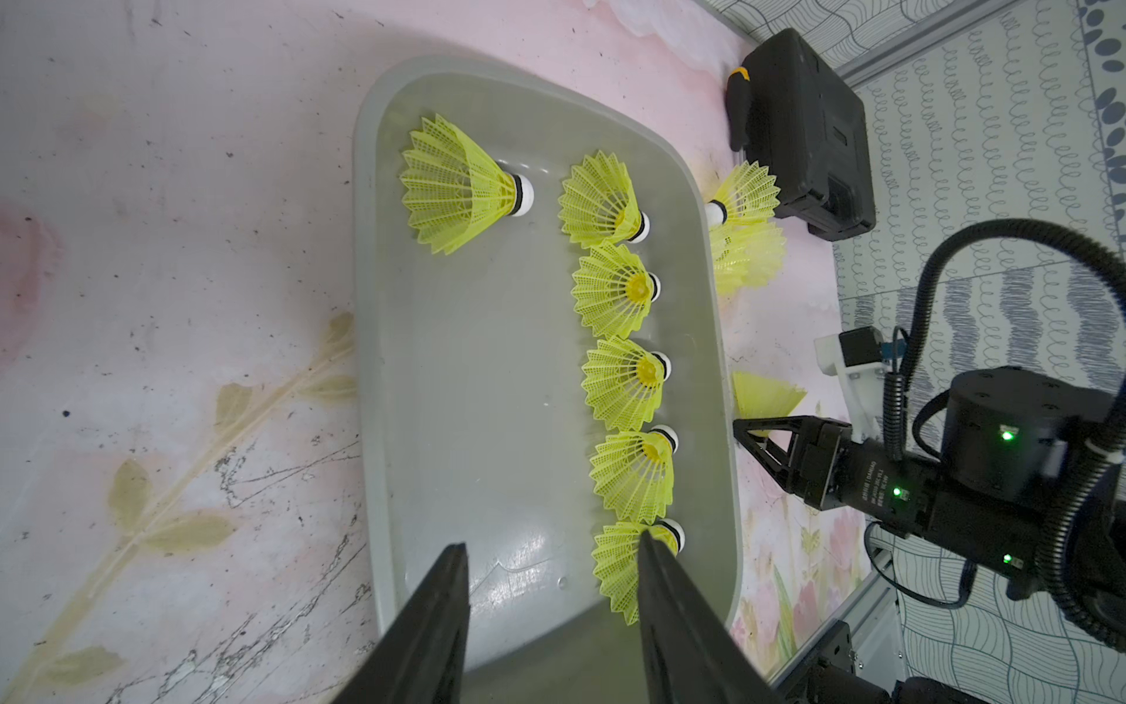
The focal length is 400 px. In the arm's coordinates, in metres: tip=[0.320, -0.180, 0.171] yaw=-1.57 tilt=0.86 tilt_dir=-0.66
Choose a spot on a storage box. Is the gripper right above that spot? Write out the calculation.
Storage box: at (366, 305)
Spot straight below the gripper: (394, 484)
Gap right in the image ≈ -0.031 m
Gap up in the image ≈ 0.076 m
Image right, in the arm's axes = (cos(yaw), sin(yaw)) = (cos(-1.57), sin(-1.57)) = (0.001, -1.000)
Image up, in the arm's axes = (-sin(yaw), cos(yaw)) = (1.000, 0.001)
Move = gap right × image right + gap up × image up = -0.031 × (0.001, -1.000) + 0.076 × (1.000, 0.001) = (0.076, 0.031) m
Target = tip + move = (0.320, -0.180) + (0.076, 0.031) = (0.396, -0.149) m
Length of the move = √(0.076² + 0.031²) = 0.082 m
Lined up (within 0.02 m)? 0.082 ≥ 0.02, so no
